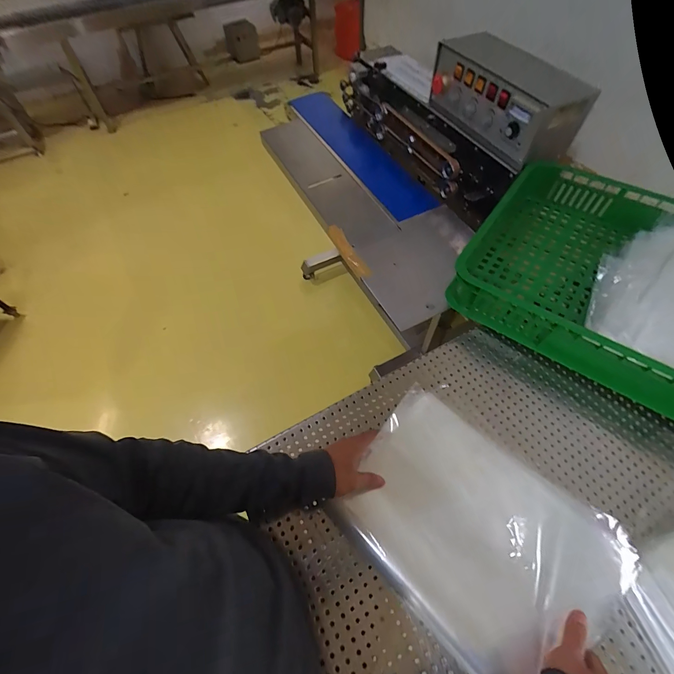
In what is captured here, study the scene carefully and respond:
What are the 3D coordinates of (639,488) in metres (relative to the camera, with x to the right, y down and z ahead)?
(0.430, 0.216, 0.484)

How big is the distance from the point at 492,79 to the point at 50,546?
99.6 cm

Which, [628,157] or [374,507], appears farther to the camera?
[628,157]

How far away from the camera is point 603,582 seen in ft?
1.284

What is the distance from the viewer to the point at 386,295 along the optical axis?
897mm

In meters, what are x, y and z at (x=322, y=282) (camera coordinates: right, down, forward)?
(-0.078, -0.297, 1.843)

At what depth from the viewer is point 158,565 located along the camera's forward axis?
226mm

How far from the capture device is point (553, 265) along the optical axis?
68.7cm

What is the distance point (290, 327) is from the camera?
227.4 centimetres

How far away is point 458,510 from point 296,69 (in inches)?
110.49

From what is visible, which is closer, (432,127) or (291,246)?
(432,127)

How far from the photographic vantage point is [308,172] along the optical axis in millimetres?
1095

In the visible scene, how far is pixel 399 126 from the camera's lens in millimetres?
1009

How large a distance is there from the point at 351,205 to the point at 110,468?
928mm

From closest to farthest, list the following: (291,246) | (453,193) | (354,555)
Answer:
1. (354,555)
2. (453,193)
3. (291,246)

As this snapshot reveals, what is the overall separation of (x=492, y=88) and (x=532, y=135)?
6.15 inches

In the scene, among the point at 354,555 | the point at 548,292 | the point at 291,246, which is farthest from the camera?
the point at 291,246

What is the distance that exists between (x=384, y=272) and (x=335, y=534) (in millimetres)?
577

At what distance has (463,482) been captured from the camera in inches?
19.36

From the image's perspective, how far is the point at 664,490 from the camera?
0.479 m

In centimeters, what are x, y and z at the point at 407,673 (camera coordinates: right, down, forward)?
(8.2, 39.2, 39.6)

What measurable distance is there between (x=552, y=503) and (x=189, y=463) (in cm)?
46.5
